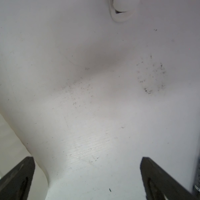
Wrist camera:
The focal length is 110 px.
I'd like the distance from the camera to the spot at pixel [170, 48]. 157 mm
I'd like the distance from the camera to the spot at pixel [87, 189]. 189 mm
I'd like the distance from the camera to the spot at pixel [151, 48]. 157 mm
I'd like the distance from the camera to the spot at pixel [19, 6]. 143 mm
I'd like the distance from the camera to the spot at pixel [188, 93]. 166 mm
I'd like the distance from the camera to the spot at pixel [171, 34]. 155 mm
